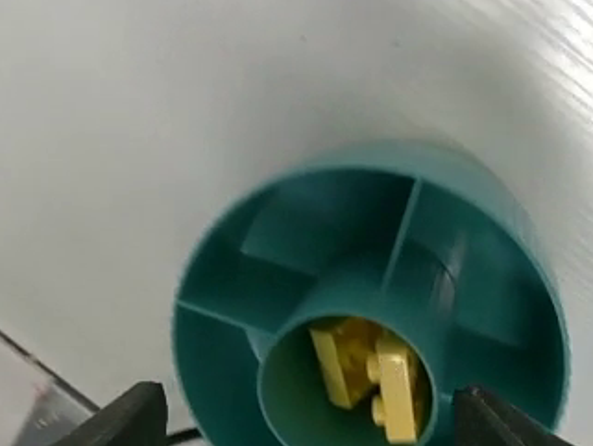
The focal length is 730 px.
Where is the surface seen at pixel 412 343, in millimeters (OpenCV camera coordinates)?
(37, 38, 229)

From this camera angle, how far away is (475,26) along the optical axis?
31.3 centimetres

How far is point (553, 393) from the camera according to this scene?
0.259m

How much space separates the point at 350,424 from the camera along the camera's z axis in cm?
27.0

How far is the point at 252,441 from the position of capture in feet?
0.983

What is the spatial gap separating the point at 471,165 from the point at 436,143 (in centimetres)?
2.3

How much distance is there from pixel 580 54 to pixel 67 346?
0.303 m

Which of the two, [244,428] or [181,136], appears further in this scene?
[181,136]

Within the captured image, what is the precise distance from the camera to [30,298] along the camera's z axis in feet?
1.341

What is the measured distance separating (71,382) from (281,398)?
0.203 m

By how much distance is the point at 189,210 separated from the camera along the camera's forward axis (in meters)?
0.369

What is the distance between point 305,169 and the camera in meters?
0.249

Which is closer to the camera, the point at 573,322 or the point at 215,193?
the point at 573,322

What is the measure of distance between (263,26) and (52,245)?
0.164m

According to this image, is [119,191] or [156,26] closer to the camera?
[156,26]

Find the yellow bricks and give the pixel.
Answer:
(372, 380)

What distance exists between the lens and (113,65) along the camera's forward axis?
362 mm

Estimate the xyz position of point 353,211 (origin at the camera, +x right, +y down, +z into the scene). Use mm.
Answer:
(26, -5, 326)
